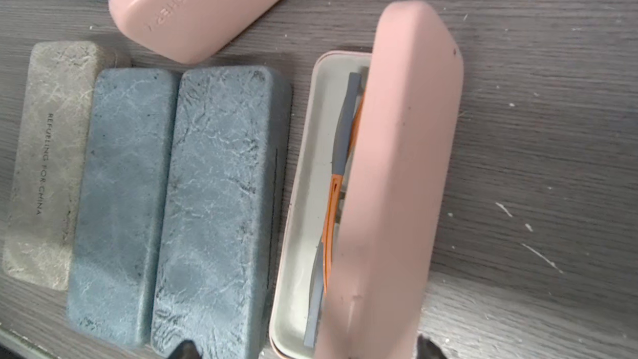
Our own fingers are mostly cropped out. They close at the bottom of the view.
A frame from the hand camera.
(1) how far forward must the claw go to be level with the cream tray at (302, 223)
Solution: 3.7 in ahead.
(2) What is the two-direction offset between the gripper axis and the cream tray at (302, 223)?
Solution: Go 0.3 in to the left and 1.1 in down.
